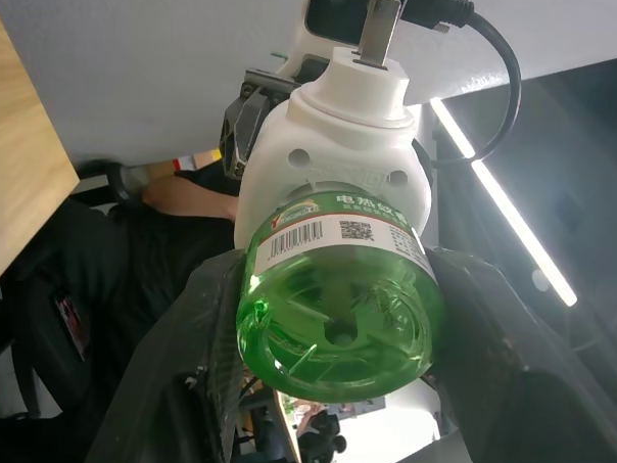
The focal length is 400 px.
Range to point [413, 317] (mm)? Number only.
74
Range to point [294, 322] (mm)? Number only.
76
Range to point [112, 30] (mm)? Number only.
569
Range to point [447, 312] (mm)? Number only.
77
